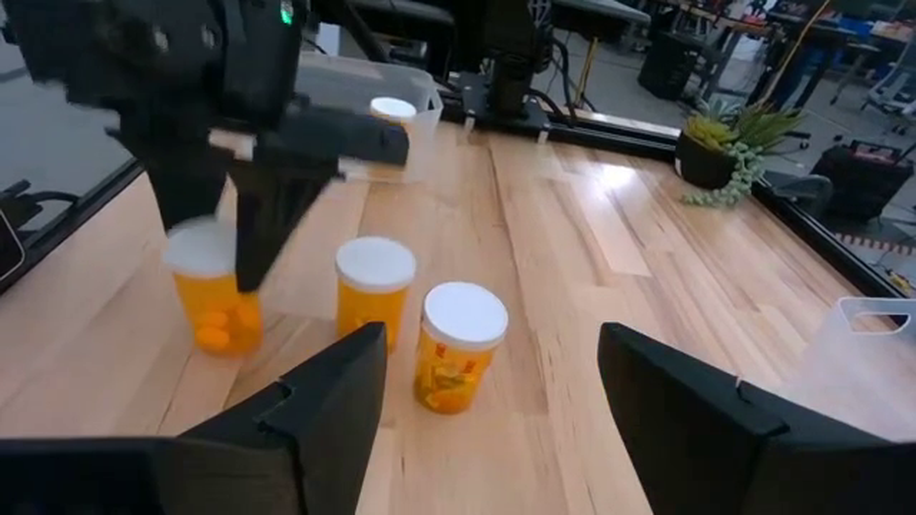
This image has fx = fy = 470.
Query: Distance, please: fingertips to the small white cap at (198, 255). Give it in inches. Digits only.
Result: 7.6
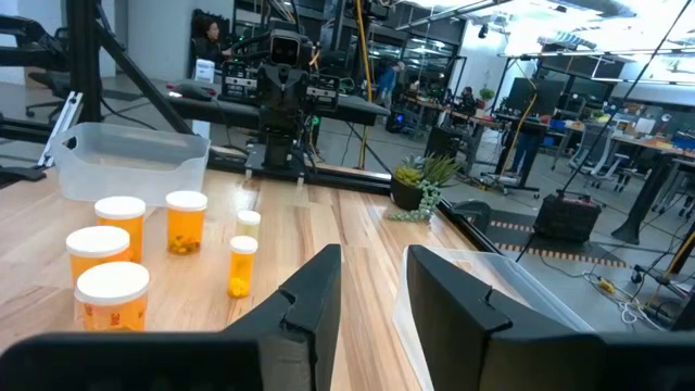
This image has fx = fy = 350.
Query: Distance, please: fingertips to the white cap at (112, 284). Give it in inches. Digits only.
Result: 9.3
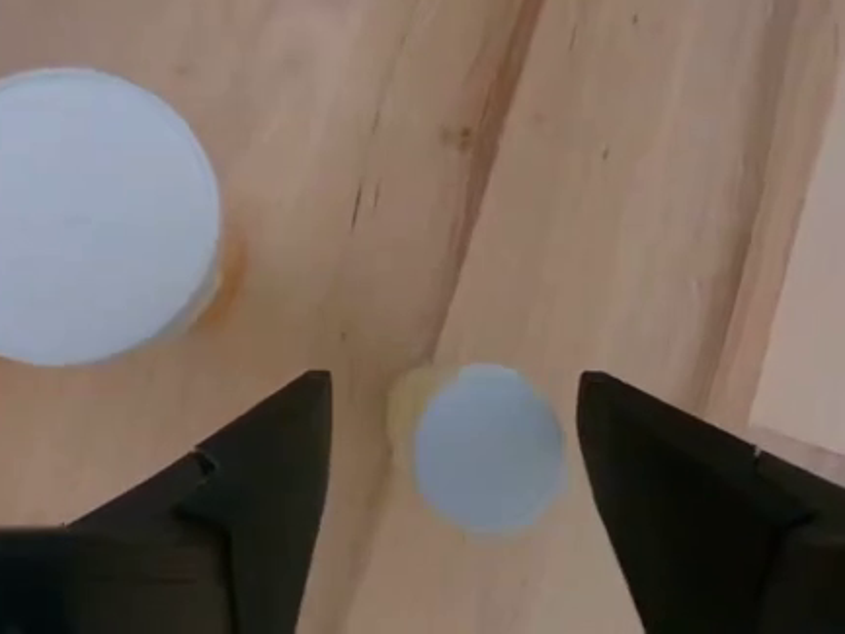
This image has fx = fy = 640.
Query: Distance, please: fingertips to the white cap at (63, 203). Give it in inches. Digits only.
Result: 2.8
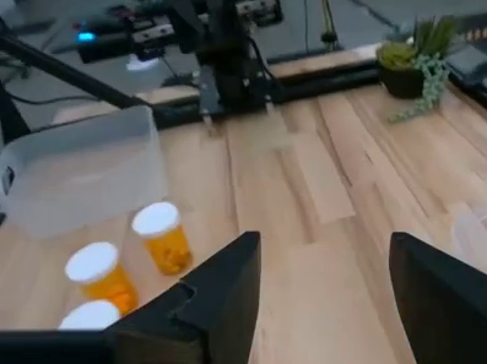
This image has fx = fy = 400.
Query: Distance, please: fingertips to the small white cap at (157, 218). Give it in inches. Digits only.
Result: 12.5
